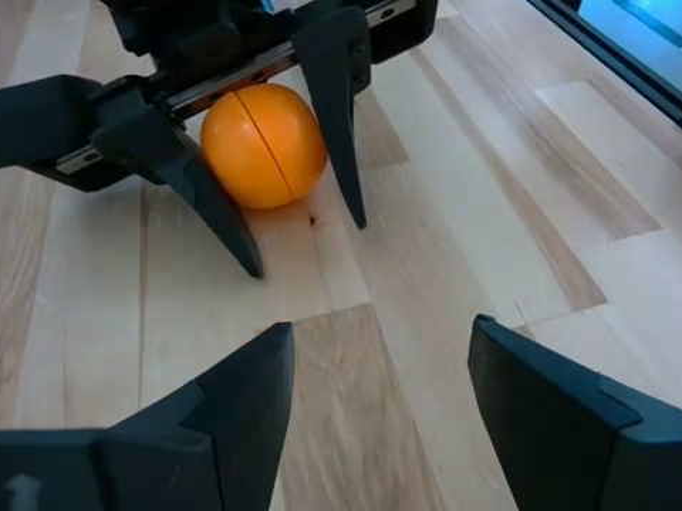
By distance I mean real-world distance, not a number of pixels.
How far is the spot at (9,351) away from the spot at (590,90)?
12.8 inches

Where along the depth axis is the spot at (505,267), counting from the camera?
7.7 inches

Tell me how far into the scene the spot at (551,347) sits, measured from the camera.
6.7 inches

Please tell me whether the spot at (519,330) or the spot at (580,100) is farther from the camera.
The spot at (580,100)

